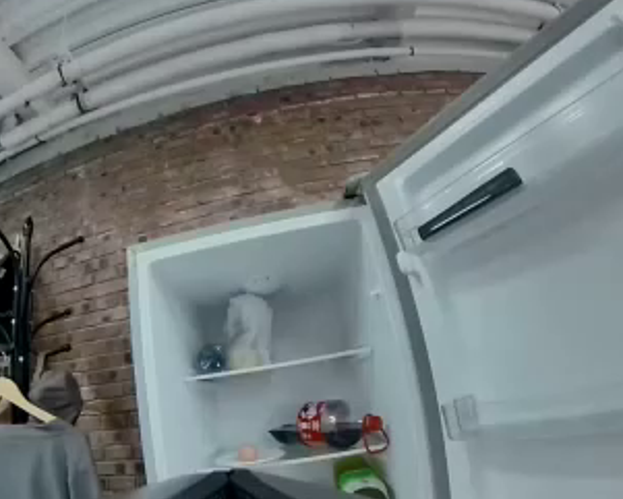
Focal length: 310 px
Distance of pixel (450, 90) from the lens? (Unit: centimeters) 166.3 centimeters
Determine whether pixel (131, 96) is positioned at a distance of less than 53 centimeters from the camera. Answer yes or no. No
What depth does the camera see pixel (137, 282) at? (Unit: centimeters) 51.9 centimeters
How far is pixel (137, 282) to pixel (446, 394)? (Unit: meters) 0.533 meters
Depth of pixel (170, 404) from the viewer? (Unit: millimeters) 476 millimeters
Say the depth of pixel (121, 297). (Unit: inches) 42.5 inches
